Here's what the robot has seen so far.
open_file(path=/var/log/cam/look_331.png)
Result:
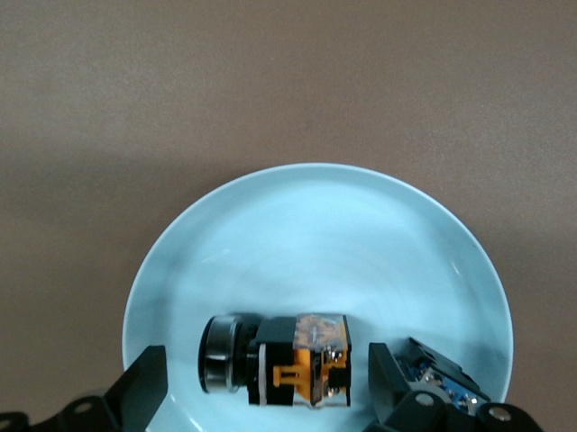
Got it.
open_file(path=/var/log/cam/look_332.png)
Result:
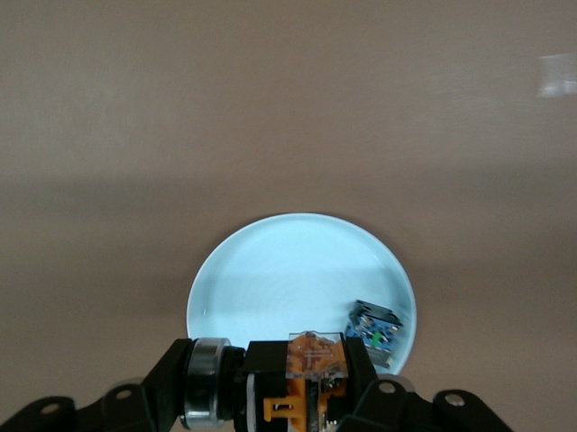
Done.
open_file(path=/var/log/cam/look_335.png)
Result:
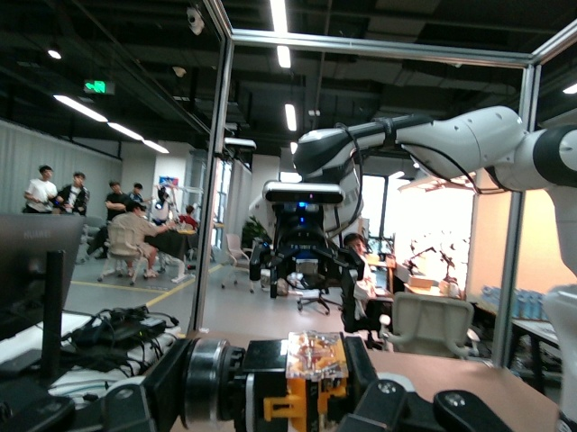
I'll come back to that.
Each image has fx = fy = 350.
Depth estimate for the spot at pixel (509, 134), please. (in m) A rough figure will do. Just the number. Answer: 0.55
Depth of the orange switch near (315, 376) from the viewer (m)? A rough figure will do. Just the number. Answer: 0.13
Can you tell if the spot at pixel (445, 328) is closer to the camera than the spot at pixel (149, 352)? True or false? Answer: false
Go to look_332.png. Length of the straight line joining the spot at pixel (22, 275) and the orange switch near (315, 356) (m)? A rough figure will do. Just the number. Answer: 0.28
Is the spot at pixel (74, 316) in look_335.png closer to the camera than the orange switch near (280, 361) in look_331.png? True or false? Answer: false
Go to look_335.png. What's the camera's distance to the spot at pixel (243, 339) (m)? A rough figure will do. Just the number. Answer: 1.35
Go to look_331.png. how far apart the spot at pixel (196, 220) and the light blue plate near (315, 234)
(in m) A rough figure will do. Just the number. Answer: 0.06
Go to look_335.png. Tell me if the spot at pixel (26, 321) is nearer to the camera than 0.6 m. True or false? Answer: false
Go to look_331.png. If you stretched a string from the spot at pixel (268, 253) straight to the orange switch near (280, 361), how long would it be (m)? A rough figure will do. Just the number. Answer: 0.05
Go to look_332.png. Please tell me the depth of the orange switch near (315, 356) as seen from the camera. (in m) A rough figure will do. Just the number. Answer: 0.14
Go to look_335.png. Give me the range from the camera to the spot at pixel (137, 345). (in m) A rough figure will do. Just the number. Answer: 1.10
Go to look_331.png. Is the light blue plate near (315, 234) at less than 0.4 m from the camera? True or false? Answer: true
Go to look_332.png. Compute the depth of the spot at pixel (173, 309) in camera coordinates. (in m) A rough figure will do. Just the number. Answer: 0.29
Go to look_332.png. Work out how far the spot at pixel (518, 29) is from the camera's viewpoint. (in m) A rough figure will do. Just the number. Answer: 0.25
